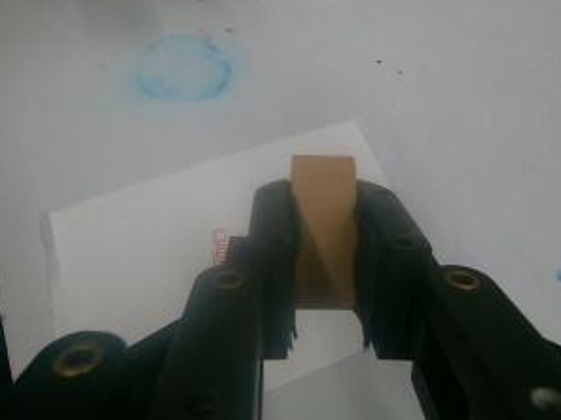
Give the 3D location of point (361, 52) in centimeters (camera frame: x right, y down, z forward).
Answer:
(4.5, -8.8, 22.6)

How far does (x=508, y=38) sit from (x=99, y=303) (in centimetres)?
25.9

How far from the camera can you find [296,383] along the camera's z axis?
0.157 metres

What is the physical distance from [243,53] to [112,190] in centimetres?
10.0

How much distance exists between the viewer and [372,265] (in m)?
0.085

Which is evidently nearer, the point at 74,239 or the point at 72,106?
the point at 74,239

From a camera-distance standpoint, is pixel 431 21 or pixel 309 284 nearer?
pixel 309 284

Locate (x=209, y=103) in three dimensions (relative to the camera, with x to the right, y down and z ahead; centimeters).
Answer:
(-3.6, -5.4, 20.7)

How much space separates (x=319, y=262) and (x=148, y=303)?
0.095 metres

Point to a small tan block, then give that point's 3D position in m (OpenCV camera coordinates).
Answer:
[325,212], at (0.011, 0.001, 0.103)

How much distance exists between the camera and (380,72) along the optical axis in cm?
22.1

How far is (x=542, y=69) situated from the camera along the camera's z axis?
0.751 ft

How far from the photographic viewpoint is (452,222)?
0.615 feet

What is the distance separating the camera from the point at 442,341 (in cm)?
6.6

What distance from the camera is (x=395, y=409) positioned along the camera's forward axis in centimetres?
15.5

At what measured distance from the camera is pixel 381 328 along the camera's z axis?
8.3 cm

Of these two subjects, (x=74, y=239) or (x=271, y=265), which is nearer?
(x=271, y=265)
